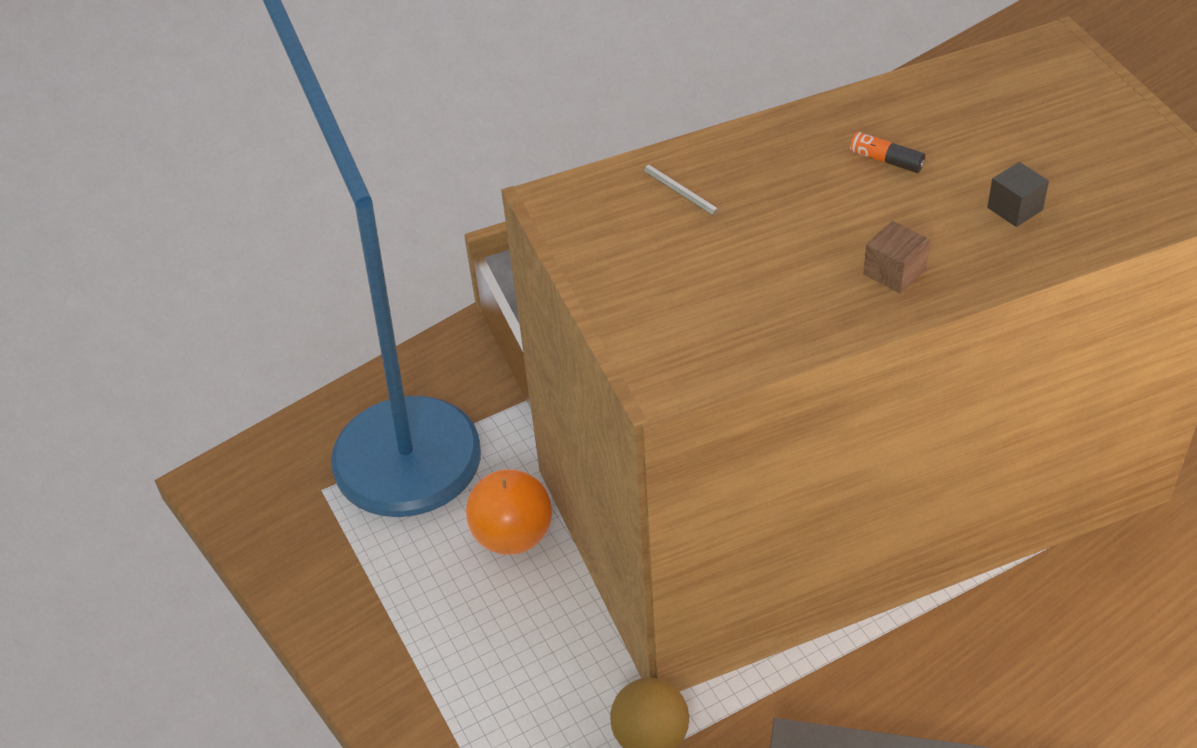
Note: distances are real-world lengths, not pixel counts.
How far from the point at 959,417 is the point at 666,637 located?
25.4 centimetres

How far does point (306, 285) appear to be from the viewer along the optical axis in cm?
277.2

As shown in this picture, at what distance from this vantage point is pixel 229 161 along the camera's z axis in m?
3.02

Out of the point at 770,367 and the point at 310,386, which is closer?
the point at 770,367

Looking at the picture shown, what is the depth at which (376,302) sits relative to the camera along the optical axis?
3.636 feet

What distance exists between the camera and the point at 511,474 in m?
1.22

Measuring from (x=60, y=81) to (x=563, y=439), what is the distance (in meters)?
2.45

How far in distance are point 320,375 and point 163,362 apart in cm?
28.3

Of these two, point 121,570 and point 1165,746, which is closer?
point 1165,746

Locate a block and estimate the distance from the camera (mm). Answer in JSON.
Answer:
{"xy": [896, 256], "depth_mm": 957}

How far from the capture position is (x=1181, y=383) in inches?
43.96

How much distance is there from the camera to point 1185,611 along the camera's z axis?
3.828ft

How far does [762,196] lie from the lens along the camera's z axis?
1.04 meters

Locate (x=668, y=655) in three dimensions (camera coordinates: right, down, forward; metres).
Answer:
(0.050, 0.202, 1.103)

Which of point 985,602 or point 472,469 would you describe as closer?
point 985,602

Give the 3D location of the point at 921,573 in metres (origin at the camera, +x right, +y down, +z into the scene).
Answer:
(0.244, 0.150, 1.162)

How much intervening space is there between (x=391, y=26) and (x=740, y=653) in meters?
2.42

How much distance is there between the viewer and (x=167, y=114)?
3.14 m

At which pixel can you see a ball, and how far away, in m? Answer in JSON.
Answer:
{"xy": [649, 715], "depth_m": 1.072}
